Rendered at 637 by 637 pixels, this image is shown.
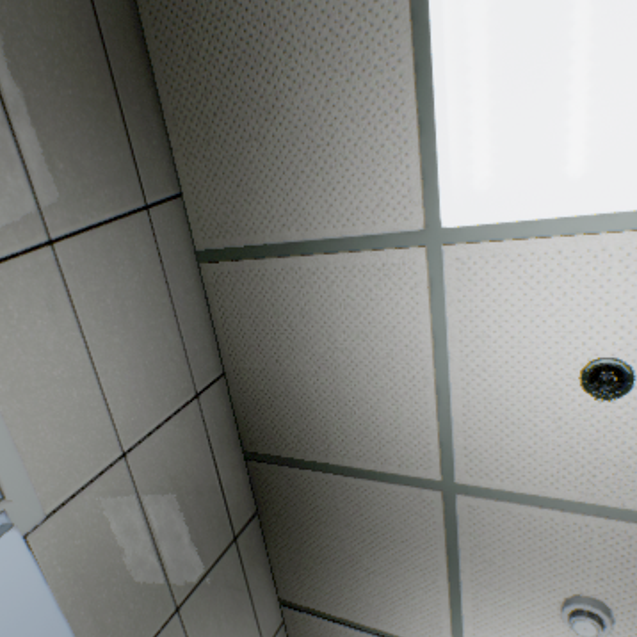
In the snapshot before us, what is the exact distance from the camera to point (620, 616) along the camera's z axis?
7.29ft

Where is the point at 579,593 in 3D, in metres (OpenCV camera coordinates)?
(0.99, 1.07, 2.26)

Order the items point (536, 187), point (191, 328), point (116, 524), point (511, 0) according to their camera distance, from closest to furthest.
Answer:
point (511, 0) → point (536, 187) → point (116, 524) → point (191, 328)

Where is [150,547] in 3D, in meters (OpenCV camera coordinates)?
(-0.69, 0.93, 2.15)

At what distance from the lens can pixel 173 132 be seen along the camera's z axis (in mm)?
2255

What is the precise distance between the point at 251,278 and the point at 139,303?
47 centimetres

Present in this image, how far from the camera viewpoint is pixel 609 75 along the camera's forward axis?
1685 mm

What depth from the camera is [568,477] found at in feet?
6.92

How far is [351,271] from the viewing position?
7.09ft

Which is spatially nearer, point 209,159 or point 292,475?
point 209,159

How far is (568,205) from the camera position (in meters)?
1.82

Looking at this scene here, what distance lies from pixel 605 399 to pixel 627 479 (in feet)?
1.02

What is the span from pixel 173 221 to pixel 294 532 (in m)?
1.63

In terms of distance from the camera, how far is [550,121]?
1.77m

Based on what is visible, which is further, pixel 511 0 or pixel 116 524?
pixel 116 524

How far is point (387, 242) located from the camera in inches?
82.1

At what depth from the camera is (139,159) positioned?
84.6 inches

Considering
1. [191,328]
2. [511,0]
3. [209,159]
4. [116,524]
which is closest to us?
[511,0]

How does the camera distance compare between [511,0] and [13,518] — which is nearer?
[13,518]

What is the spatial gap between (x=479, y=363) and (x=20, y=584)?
1.66 m

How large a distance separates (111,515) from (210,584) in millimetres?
814

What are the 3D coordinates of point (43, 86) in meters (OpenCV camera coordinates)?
(-0.86, -0.71, 1.77)

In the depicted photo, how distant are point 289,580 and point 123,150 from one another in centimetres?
229
